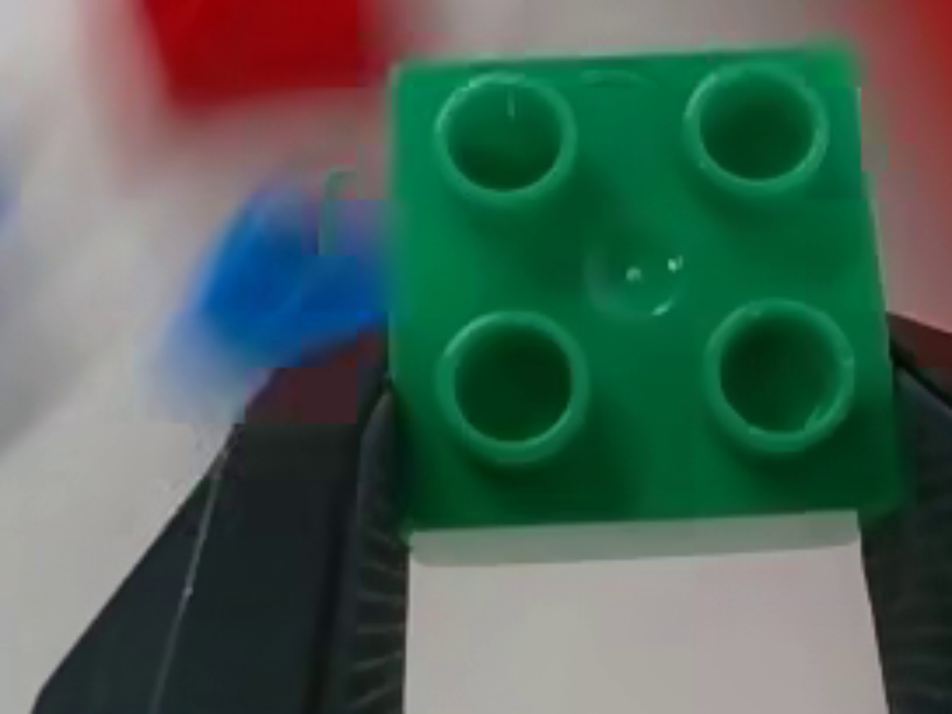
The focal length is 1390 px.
The green block measures 3.1 cm across.
The camera sees the green block at a depth of 8.7 cm.
